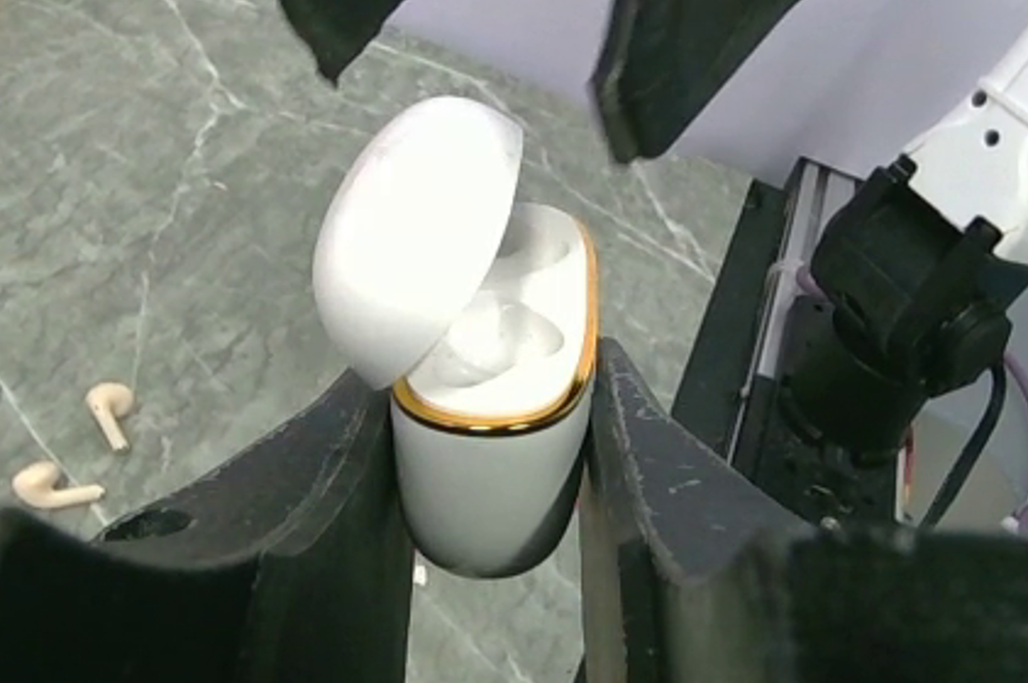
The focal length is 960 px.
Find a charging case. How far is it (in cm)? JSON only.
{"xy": [455, 284], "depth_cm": 9.6}
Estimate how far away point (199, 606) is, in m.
0.048
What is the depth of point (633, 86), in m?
0.093
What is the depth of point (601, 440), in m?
0.104
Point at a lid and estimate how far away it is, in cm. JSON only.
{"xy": [416, 220], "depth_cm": 9.8}
